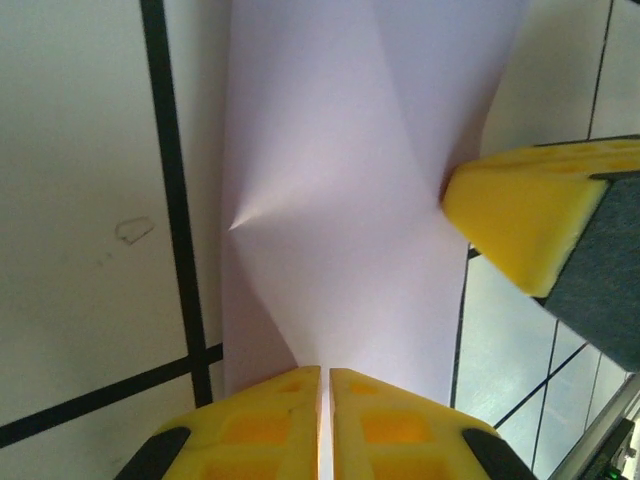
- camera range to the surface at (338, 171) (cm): 9.6
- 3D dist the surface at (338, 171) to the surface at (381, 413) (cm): 5.4
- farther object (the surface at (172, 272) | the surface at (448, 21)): surface at (448, 21)
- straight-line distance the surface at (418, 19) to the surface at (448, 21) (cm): 1.3
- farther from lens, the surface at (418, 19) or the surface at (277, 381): surface at (418, 19)
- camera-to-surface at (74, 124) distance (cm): 6.1
